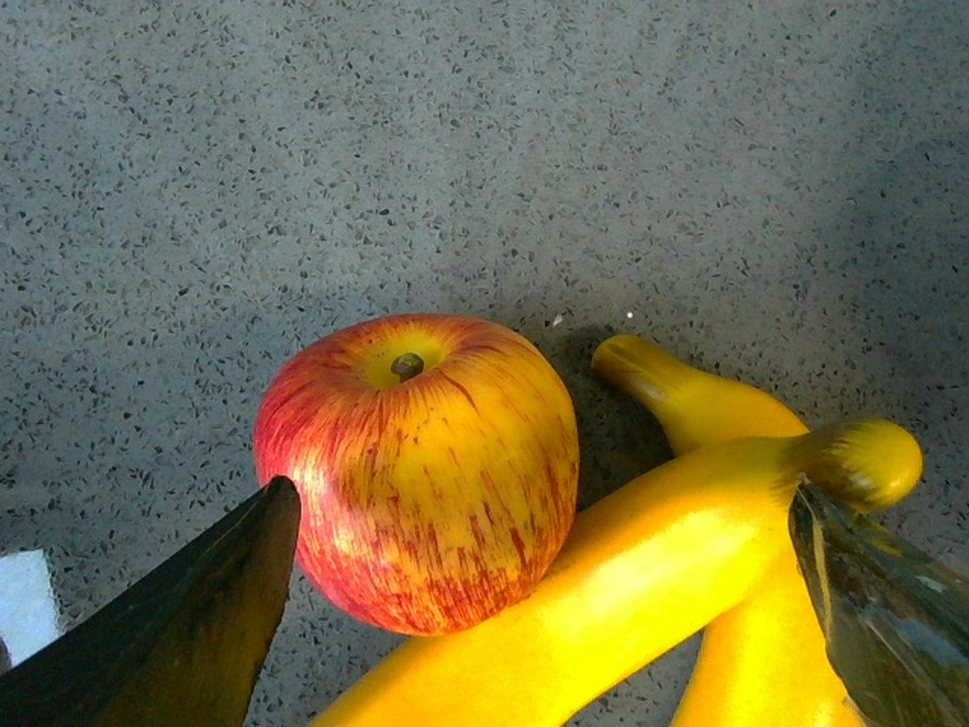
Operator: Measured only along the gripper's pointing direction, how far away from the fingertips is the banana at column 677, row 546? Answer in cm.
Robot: 2.1 cm.
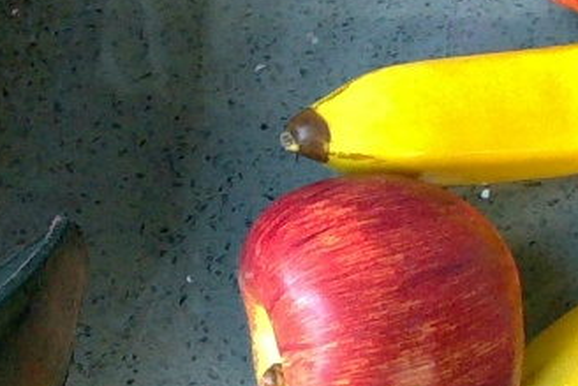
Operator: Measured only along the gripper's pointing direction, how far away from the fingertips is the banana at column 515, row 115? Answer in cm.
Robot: 9.1 cm.
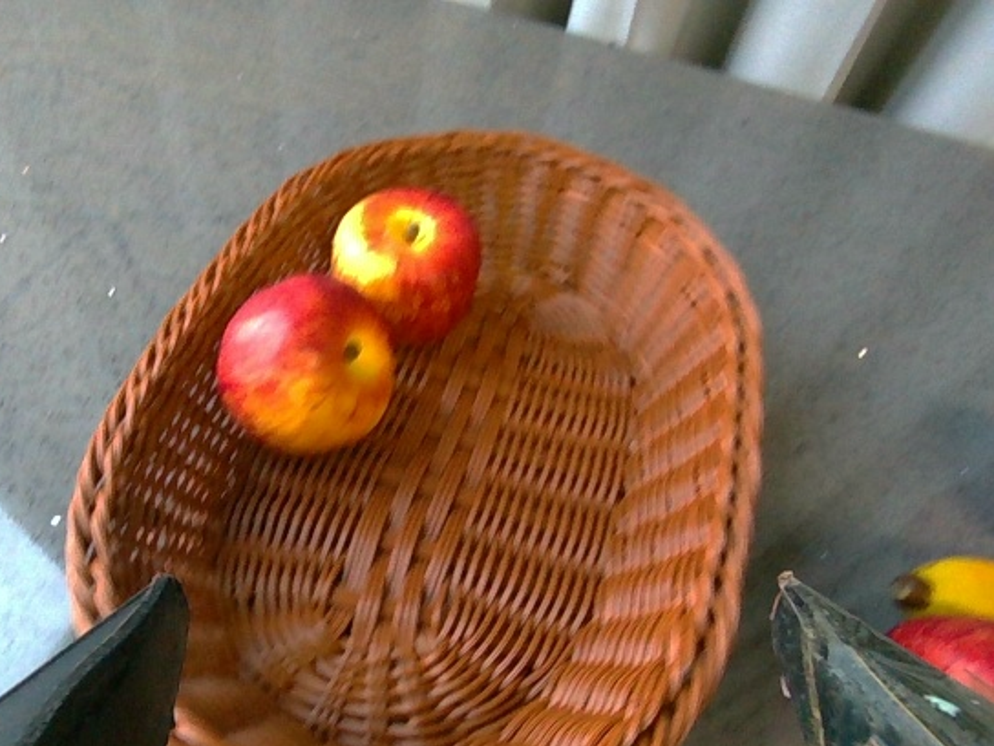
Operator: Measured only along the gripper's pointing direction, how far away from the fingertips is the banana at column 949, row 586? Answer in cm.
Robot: 14.0 cm.
